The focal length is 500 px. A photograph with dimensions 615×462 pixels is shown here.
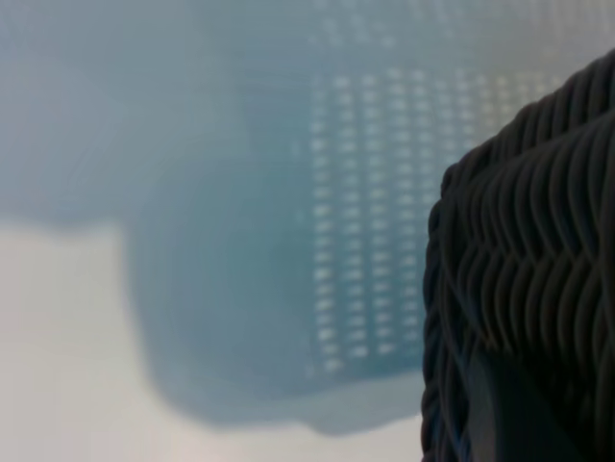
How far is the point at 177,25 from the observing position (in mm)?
133

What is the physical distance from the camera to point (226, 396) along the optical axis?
150 mm

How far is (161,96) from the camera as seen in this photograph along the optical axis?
134mm

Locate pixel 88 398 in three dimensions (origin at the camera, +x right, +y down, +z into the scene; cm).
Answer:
(-6.0, 4.8, 13.5)

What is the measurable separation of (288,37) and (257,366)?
9.9 cm

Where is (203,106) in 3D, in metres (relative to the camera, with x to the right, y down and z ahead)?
(-0.031, -0.031, 0.139)

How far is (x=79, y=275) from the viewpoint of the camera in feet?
0.430

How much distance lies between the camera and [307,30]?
14.8 centimetres

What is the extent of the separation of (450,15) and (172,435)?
15.8 centimetres

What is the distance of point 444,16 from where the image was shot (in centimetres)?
16.6

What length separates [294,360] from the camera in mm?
157

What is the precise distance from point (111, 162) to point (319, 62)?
67mm

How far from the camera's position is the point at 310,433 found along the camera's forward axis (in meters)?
0.162

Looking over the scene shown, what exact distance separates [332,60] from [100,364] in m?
0.109

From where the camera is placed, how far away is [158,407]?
14.2 centimetres

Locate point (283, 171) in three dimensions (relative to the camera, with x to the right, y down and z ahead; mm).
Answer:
(-9, -14, 150)

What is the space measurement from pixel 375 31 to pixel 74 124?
92mm

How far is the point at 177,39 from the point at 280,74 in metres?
0.030
